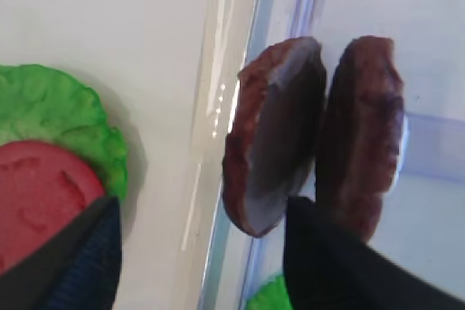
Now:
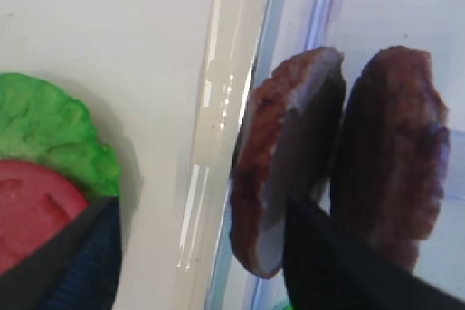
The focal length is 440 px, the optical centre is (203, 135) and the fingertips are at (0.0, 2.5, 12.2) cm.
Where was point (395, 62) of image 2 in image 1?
[362, 46]
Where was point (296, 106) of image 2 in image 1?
[277, 82]
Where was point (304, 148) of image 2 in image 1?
[287, 123]
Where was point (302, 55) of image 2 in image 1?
[284, 43]
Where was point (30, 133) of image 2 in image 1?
[47, 118]
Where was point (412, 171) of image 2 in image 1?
[373, 133]
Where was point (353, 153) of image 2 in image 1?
[332, 130]
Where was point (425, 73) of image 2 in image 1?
[386, 54]
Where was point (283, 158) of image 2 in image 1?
[267, 126]
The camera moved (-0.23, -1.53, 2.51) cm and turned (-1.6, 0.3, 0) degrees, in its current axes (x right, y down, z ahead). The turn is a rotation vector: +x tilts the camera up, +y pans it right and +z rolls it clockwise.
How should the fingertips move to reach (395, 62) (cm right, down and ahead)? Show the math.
Match in image 1: (362, 46)
Lens distortion: small
With the camera's turn undone = (362, 46) rotated by (1.6, -0.3, 0) degrees = (360, 33)
Parallax in x = 360 - 395 = -35 px
Pixels from centre = 360 - 203 = 157 px
Depth = (focal length × move right - pixels from centre × move ahead) / parallax = (440 × (-0.23) - 157 × 2.51) / (-35) = (-101.2 - 394.07) / (-35) = -495.27 / (-35) = 14.2 cm
Right of the camera = (x - centre x) × depth / focal length = (395 - 203) × 14.2 / 440 = 6.2 cm
Down from the camera = (y - centre y) × depth / focal length = (62 - 135) × 14.2 / 440 = -2.4 cm
Offset = (right, down, depth) - fingertips = (6.2, -2.4, 14.2) - (0.0, 2.5, 12.2) = (6.2, -4.9, 2.0) cm
Would closing now pinch that exact spot? no
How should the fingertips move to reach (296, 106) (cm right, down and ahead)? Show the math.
Match in image 1: (277, 82)
Lens distortion: small
With the camera's turn undone = (277, 82) rotated by (1.6, -0.3, 0) degrees = (275, 70)
Parallax in y = 70 - 106 = -36 px
Pixels from centre = 70 - 135 = -65 px
Depth = (focal length × move down - pixels from centre × move ahead) / parallax = (440 × (-1.53) - (-65) × 2.51) / (-36) = (-673.2 - (-163.15)) / (-36) = -510.05 / (-36) = 14.2 cm
Right of the camera = (x - centre x) × depth / focal length = (296 - 203) × 14.2 / 440 = 3.0 cm
Down from the camera = (y - centre y) × depth / focal length = (106 - 135) × 14.2 / 440 = -0.9 cm
Offset = (right, down, depth) - fingertips = (3.0, -0.9, 14.2) - (0.0, 2.5, 12.2) = (3.0, -3.4, 2.0) cm
Would closing now pinch that exact spot? no
